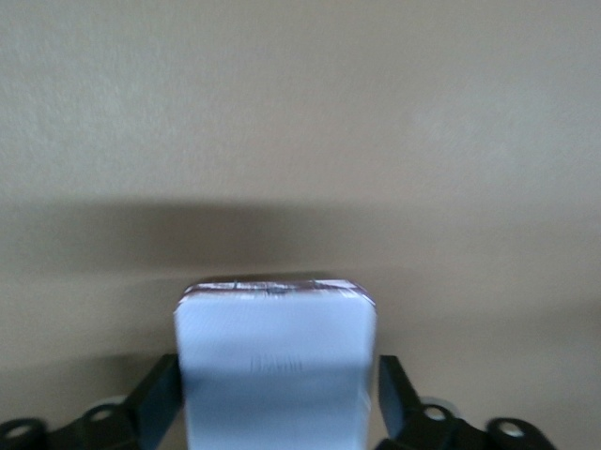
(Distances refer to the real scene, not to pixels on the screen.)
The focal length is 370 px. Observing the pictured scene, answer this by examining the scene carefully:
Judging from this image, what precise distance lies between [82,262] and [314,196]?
4.04 inches

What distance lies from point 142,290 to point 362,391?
103 mm

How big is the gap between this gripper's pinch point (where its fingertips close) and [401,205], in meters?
0.098

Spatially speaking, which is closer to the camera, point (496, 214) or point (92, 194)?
point (92, 194)

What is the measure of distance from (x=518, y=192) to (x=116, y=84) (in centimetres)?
21.1

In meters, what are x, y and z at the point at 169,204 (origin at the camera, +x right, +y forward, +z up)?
(-0.056, 0.152, 0.010)

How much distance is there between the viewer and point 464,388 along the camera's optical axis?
22.4cm

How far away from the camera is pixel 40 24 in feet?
0.430

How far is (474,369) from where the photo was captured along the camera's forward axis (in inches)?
8.81

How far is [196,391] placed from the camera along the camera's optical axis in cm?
13.9

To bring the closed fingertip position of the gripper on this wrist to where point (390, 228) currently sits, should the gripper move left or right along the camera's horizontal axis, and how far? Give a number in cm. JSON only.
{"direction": "right", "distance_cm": 5.4}

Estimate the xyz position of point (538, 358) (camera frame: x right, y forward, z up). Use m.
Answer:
(0.157, 0.240, -0.086)

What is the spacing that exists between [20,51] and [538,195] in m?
0.258

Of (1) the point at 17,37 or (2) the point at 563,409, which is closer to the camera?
(1) the point at 17,37

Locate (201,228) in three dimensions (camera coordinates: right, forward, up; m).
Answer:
(-0.044, 0.156, 0.000)

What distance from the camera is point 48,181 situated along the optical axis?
14.1cm

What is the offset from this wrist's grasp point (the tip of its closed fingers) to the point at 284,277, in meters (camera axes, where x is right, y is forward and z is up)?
(0.001, 0.006, 0.040)

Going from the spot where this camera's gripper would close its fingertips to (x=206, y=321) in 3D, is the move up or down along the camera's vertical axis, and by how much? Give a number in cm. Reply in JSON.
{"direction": "up", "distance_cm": 2.9}

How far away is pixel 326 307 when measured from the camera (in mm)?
137

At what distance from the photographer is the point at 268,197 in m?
0.162

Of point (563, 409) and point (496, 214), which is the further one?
point (563, 409)

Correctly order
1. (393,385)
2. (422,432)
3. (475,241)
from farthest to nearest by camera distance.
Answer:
(475,241), (393,385), (422,432)

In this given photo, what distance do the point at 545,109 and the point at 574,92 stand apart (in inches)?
0.88

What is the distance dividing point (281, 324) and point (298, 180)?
0.213 feet

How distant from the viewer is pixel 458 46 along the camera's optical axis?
0.179m

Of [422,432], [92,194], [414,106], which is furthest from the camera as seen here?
[414,106]

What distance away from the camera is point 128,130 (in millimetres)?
146
